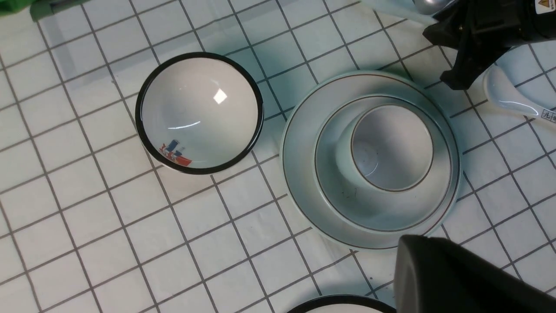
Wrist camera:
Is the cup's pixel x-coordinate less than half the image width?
no
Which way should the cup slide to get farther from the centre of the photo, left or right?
right
